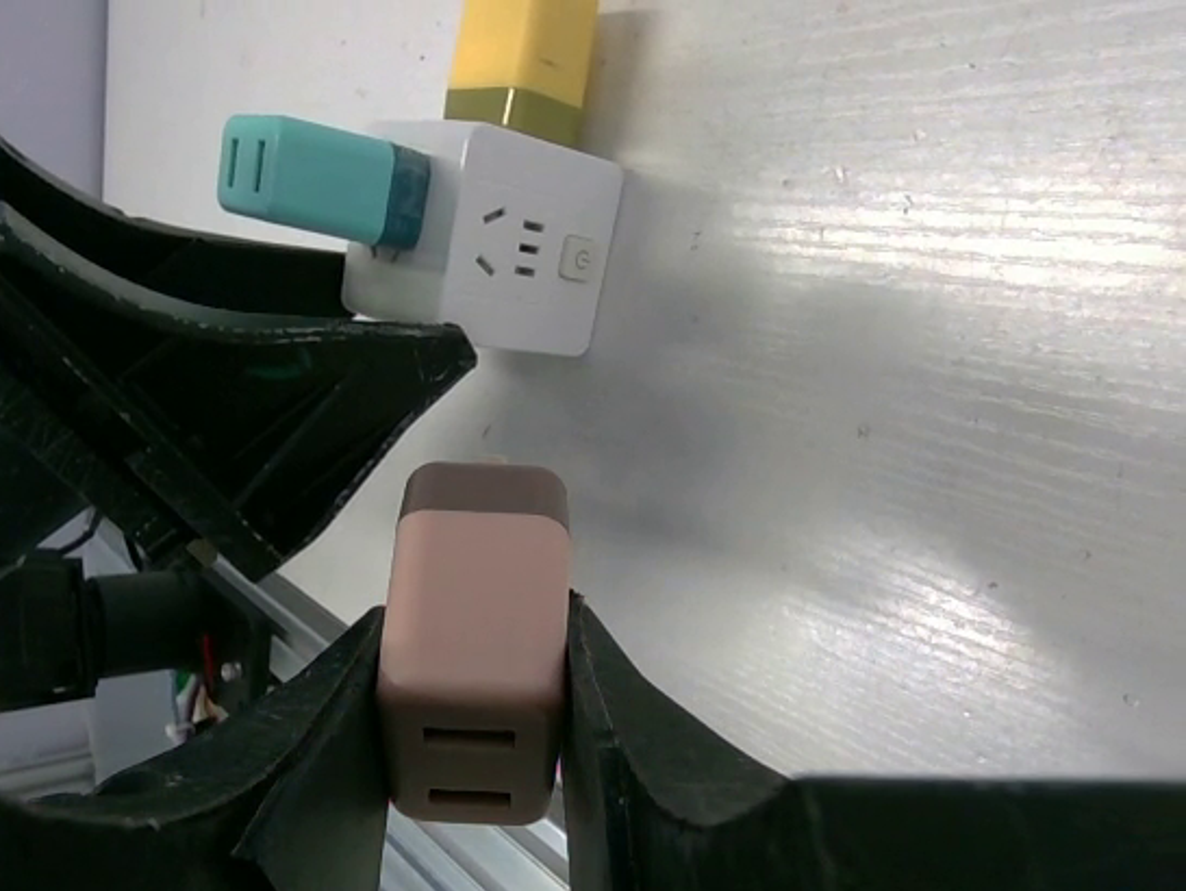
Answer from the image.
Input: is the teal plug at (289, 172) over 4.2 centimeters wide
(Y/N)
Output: N
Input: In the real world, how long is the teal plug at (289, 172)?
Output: 5 centimeters
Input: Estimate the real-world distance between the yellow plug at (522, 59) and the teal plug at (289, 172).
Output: 8 centimeters
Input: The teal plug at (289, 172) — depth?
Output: 21 centimeters
